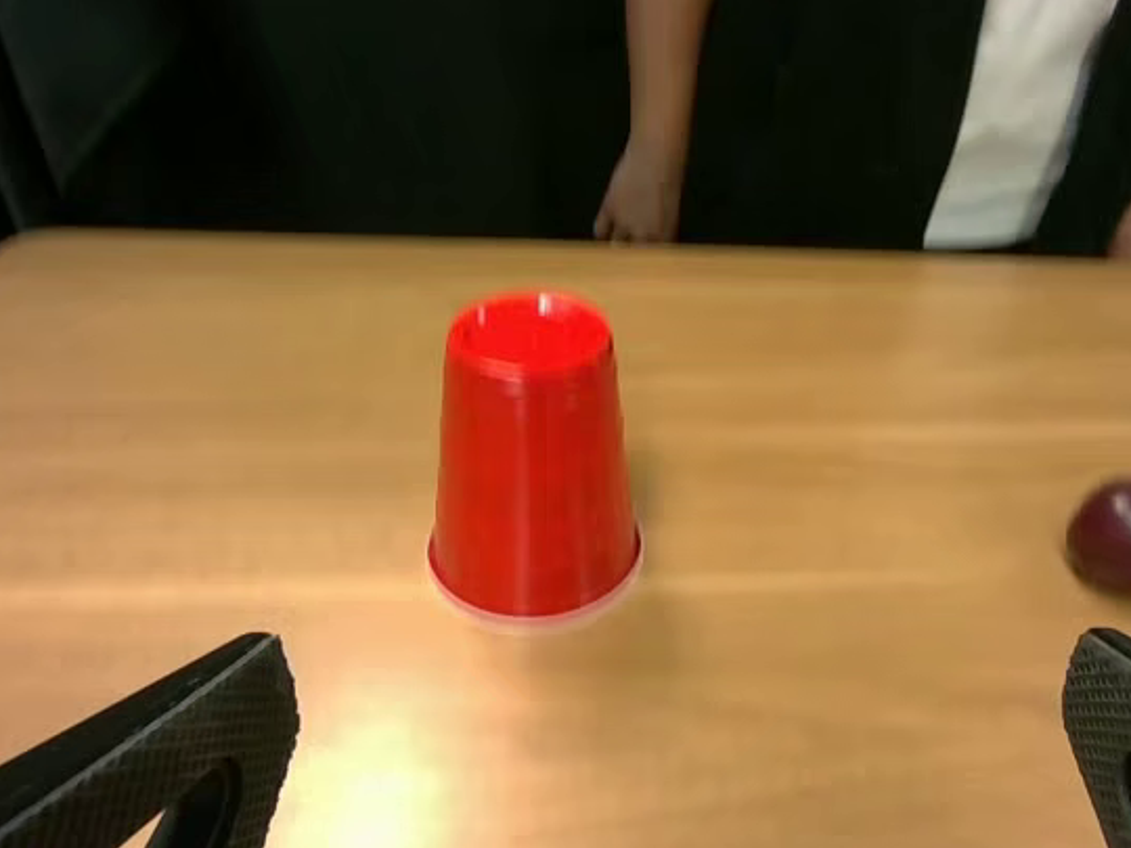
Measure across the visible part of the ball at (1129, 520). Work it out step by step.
True size ≈ 5.1 cm
Edges: (1129, 478), (1129, 593)
Apparent size = 593 - 478 = 115 px
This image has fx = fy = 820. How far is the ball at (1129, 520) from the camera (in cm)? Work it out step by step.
Depth = focal length * true size / apparent size = 820 * 5.1 / 115 = 36.4 cm
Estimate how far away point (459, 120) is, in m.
0.641
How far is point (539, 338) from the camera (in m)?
0.307
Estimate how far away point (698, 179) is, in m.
0.689
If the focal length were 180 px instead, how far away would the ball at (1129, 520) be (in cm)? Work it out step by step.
Depth = focal length * true size / apparent size = 180 * 5.1 / 115 = 8.0 cm
